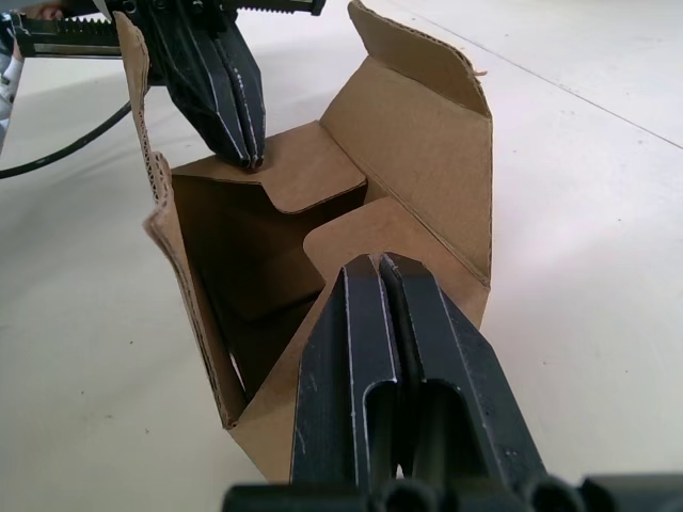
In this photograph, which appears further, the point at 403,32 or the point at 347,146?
the point at 347,146

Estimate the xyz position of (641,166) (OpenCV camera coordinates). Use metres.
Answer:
(0.158, -0.046, 0.217)

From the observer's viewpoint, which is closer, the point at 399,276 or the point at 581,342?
the point at 399,276

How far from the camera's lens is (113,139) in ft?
0.868

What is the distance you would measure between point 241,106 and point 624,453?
0.160m

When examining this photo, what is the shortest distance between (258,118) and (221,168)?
0.022m

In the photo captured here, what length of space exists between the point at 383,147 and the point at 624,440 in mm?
115

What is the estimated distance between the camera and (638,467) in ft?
0.389

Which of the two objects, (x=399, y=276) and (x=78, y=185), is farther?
(x=78, y=185)

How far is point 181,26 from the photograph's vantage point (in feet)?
0.482

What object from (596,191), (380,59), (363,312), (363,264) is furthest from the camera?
(596,191)

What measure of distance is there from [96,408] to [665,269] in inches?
8.73

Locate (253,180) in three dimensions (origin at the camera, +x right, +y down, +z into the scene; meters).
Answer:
(-0.030, -0.025, 0.144)

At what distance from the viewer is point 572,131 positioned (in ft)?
0.797

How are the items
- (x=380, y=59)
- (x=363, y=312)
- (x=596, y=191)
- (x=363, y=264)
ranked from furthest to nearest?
(x=596, y=191) > (x=380, y=59) > (x=363, y=264) > (x=363, y=312)

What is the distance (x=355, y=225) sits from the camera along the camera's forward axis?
0.127 m

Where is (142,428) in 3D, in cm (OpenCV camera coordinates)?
(-6.5, 5.7, 13.6)

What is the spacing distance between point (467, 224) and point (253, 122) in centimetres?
8.0

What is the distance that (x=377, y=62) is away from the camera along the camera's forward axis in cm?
13.9

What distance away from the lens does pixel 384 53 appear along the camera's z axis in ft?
0.428

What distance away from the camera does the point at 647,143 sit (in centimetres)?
23.1

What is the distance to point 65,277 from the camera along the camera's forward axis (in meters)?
0.187
